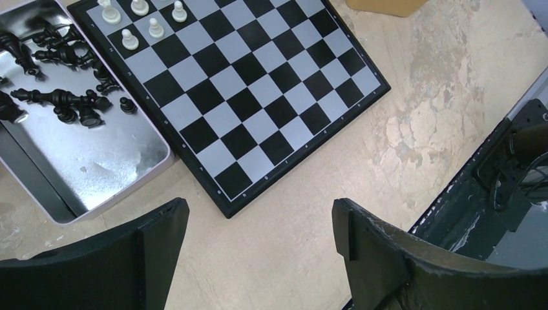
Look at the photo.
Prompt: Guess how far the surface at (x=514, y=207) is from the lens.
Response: Around 42.3 centimeters.

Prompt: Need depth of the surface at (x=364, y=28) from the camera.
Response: Depth: 40.6 centimeters.

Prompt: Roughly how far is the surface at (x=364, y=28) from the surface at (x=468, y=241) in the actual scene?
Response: 34.4 centimeters or so.

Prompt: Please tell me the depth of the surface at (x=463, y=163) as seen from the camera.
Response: Its depth is about 42.2 centimeters.

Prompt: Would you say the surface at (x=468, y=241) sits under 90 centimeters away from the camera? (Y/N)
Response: Y.

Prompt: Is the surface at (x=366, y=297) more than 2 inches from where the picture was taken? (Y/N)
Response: Y.

